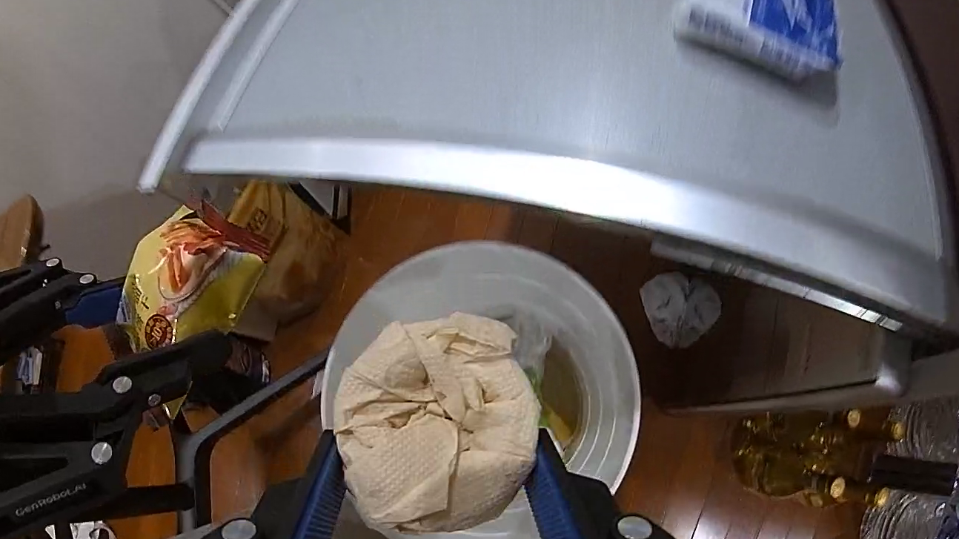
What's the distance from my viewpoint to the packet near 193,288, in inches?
5.9
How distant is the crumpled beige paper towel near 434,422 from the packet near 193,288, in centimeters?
10.5
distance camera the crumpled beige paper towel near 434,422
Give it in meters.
0.107
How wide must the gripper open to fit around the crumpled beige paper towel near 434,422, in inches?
2.0
